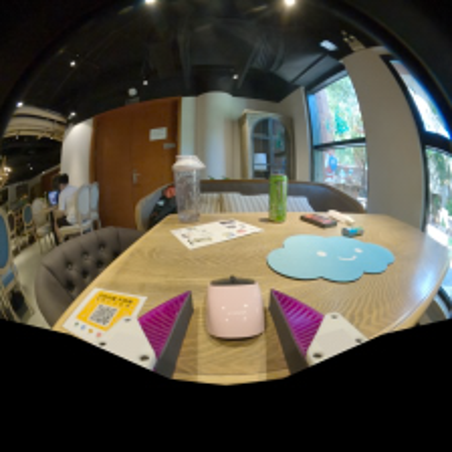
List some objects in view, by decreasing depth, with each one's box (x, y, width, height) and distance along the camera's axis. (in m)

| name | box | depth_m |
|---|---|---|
| white printed paper | [149, 127, 18, 14] | 2.693 |
| glass door cabinet | [240, 111, 55, 69] | 2.545 |
| white chair | [89, 182, 12, 46] | 2.289 |
| white chair | [59, 186, 34, 54] | 1.905 |
| white plastic object | [327, 210, 28, 14] | 0.603 |
| green can | [268, 174, 19, 48] | 0.540 |
| clear plastic bottle | [174, 155, 32, 67] | 0.511 |
| white printed paper | [172, 220, 90, 30] | 0.476 |
| blue cloud-shaped mat | [266, 234, 130, 48] | 0.284 |
| yellow QR code card | [63, 289, 84, 54] | 0.161 |
| pink computer mouse | [206, 276, 58, 63] | 0.158 |
| white plastic object | [95, 317, 62, 52] | 0.071 |
| white plastic object | [307, 313, 60, 52] | 0.070 |

